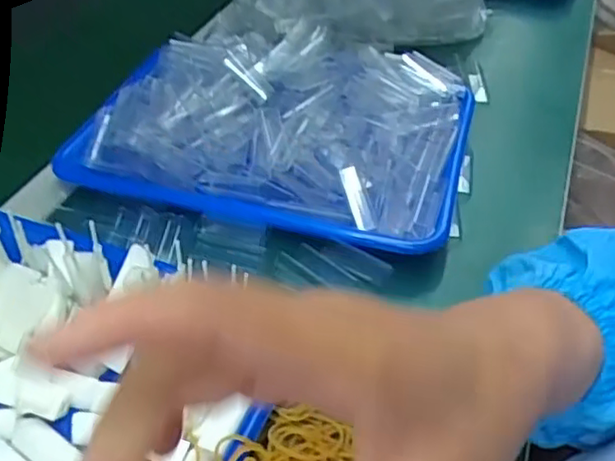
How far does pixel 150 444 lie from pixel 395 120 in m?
0.453

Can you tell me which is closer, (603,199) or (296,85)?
(296,85)

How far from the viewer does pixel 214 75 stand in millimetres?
615

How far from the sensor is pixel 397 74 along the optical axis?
62.4cm

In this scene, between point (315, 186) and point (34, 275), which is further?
point (315, 186)

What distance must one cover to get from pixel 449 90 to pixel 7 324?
42.6cm

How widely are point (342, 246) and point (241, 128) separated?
0.159 m

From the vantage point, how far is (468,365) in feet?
0.636

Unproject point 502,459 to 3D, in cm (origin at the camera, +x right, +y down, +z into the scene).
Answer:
(5.9, 6.9, 19.7)

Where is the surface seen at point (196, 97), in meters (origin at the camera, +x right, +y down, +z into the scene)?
(-0.096, -0.115, 0.571)

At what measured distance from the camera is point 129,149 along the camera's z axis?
0.566 metres

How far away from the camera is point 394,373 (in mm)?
169

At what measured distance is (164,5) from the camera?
0.917 meters

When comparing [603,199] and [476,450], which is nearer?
[476,450]

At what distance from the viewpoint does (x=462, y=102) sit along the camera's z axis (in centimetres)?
62.2

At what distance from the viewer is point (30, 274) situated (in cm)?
42.8

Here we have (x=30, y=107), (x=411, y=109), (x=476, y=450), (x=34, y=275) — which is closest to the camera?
(x=476, y=450)

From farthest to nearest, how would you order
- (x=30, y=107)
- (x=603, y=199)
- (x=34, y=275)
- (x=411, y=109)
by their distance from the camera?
(x=30, y=107) > (x=603, y=199) > (x=411, y=109) > (x=34, y=275)

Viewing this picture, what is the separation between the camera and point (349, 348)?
16.5cm

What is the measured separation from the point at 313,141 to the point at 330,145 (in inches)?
0.61

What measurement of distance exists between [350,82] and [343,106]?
25 mm

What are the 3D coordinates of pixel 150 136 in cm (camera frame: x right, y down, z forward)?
(-13.8, -8.2, 57.5)

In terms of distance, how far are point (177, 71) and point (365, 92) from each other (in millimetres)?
181
